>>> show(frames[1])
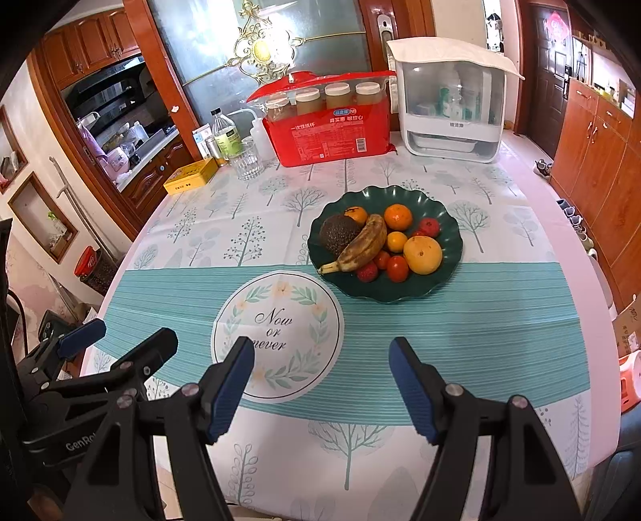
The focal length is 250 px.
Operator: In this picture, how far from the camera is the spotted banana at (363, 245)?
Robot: It's roughly 30.2 cm from the lens.
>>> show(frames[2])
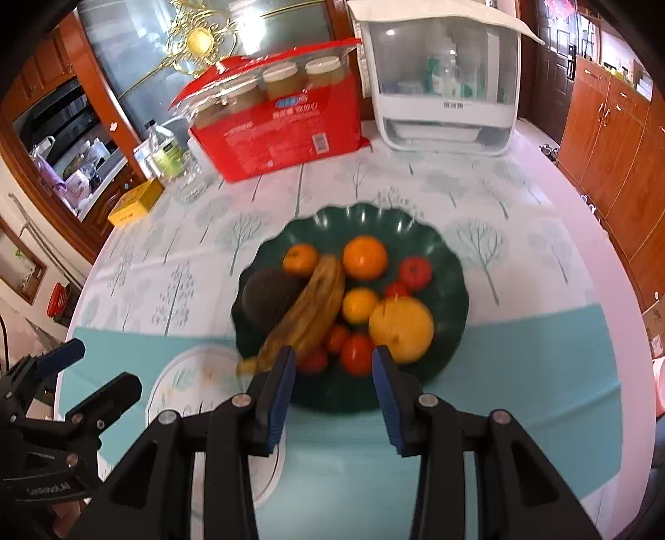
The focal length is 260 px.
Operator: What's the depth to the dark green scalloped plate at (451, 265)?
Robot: Estimated at 23.7 cm.
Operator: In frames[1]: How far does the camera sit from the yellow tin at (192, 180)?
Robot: Its depth is about 64.4 cm.
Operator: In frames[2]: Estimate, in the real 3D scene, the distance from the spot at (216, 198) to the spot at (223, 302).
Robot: Around 25.3 cm, point to point.
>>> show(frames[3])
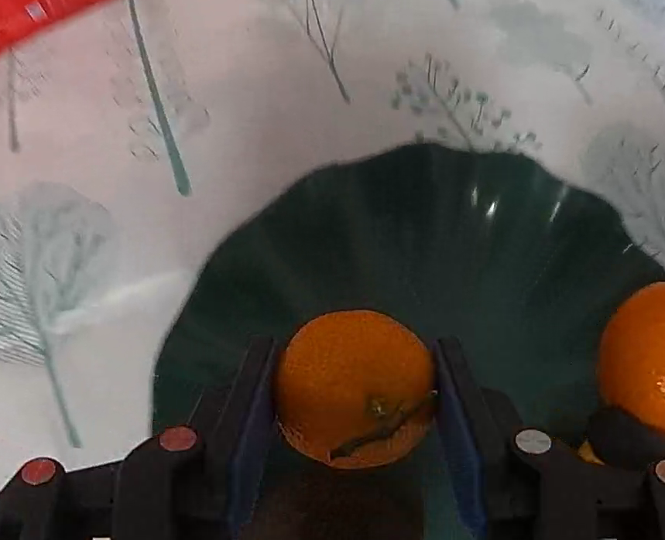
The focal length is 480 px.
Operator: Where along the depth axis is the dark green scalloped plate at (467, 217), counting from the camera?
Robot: It's roughly 19.7 cm from the lens.
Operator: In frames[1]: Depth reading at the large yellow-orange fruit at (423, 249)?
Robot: Roughly 29.8 cm from the viewpoint.
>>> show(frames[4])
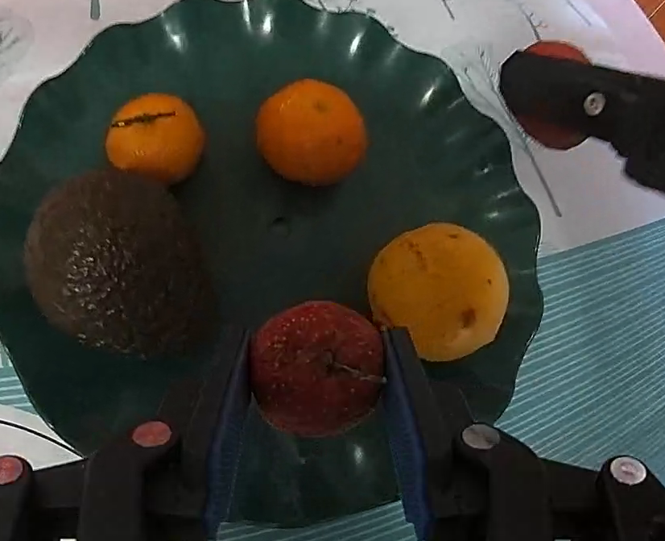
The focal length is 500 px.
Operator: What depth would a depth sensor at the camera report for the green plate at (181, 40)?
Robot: Estimated at 21.2 cm.
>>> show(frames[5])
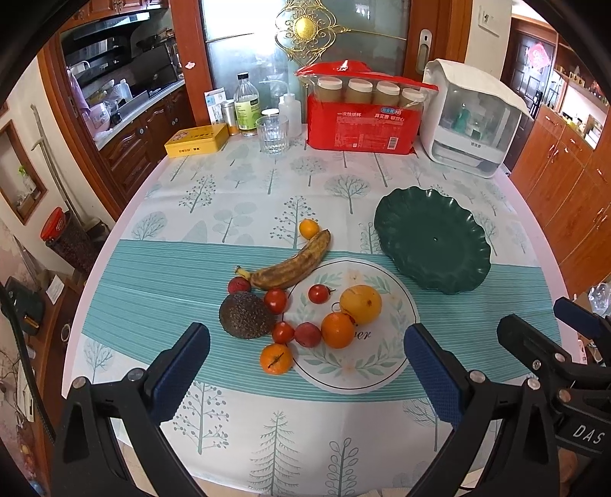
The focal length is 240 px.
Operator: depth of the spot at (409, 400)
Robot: Depth: 24.7 cm.
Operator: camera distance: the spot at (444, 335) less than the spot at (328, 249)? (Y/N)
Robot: Y
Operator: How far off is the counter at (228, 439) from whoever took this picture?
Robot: Depth: 22.2 cm.
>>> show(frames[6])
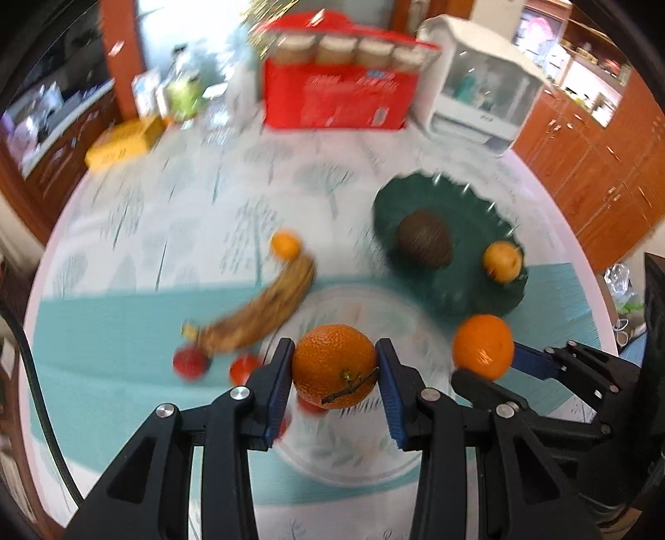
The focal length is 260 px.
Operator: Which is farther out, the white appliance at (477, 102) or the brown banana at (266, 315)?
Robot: The white appliance sits farther back.
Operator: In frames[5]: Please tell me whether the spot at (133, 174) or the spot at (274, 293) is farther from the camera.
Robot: The spot at (133, 174) lies farther out.
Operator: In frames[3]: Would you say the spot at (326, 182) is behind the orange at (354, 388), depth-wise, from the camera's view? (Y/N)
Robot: Y
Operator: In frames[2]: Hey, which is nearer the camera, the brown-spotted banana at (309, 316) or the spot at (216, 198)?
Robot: It's the brown-spotted banana at (309, 316).
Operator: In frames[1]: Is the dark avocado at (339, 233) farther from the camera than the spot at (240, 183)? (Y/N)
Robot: N
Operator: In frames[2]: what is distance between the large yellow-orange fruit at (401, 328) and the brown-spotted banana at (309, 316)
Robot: Around 7.1 cm.
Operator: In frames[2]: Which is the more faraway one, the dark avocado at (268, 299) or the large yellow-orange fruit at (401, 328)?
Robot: The dark avocado.
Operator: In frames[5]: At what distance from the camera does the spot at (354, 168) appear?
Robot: About 51.2 cm.
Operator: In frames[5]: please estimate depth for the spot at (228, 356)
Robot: Close to 28.8 cm.
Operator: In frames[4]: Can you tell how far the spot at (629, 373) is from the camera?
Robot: Roughly 24.6 cm.
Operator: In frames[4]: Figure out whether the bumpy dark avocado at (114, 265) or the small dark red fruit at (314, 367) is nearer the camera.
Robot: Pretty sure it's the small dark red fruit.
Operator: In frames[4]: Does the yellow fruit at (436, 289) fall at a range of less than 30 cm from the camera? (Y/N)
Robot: Y
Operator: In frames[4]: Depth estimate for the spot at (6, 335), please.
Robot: Roughly 14.8 cm.
